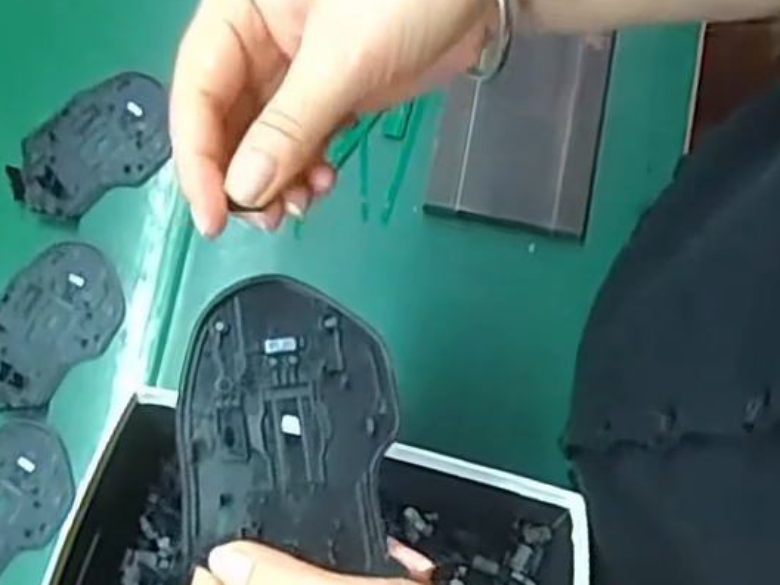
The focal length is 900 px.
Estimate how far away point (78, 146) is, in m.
0.58
